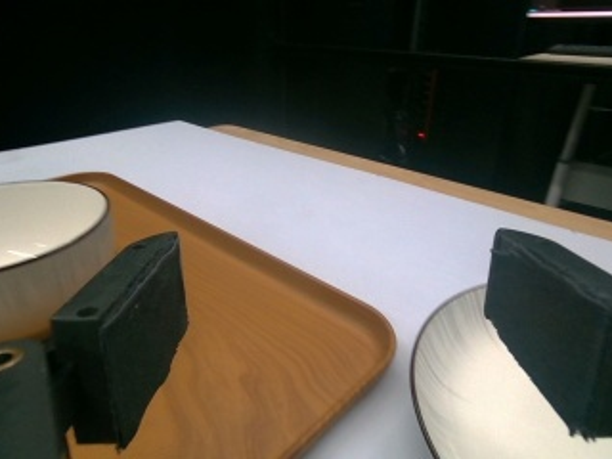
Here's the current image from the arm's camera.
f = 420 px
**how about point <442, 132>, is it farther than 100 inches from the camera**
no

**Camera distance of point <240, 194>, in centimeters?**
42.3

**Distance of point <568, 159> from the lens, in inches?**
57.3

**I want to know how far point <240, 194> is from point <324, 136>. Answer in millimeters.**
1379

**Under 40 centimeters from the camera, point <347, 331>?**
yes

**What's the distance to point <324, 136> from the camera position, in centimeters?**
174.8

